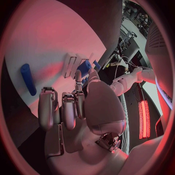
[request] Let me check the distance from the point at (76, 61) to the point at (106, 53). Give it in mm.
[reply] 346
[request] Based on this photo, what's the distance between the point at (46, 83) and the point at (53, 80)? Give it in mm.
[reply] 21
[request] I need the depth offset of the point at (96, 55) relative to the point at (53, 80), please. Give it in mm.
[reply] 117
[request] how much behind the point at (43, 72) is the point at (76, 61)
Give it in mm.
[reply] 45
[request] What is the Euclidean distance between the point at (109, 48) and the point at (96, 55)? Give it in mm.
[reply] 224
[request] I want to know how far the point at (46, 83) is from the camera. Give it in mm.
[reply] 96
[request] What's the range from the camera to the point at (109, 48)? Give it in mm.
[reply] 336
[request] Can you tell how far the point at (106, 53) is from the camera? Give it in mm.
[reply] 350
